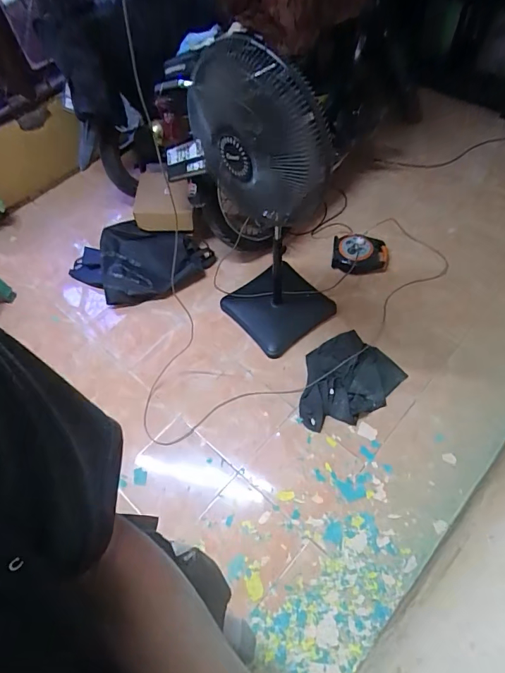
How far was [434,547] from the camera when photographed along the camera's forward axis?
1.245m

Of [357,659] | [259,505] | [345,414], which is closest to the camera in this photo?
[357,659]

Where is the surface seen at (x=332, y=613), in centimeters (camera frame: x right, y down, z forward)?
(22.6, 78.1, 118.7)

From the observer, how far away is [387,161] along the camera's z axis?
2.151 metres

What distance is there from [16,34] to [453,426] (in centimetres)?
218.0

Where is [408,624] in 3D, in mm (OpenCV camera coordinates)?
(375, 691, 1010)

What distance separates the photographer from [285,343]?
1.636 meters

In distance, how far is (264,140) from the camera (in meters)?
0.989

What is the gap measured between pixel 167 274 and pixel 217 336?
0.385 meters

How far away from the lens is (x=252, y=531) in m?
1.323

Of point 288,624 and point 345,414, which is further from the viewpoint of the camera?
point 345,414

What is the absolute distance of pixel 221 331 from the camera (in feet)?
5.512

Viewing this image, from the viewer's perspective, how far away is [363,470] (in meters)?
1.392

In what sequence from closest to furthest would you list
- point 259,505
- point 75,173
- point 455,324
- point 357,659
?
point 357,659, point 259,505, point 455,324, point 75,173

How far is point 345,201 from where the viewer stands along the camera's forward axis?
2.172m

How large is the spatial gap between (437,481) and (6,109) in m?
2.148

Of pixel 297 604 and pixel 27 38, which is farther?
pixel 27 38

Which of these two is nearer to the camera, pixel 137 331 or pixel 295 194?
pixel 295 194

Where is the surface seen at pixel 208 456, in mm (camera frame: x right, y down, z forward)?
(-151, 410, 1443)

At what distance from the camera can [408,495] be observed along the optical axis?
4.413ft

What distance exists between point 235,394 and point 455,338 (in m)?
0.899

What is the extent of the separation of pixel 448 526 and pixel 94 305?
2.200 meters

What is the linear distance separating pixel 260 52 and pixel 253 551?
1313mm
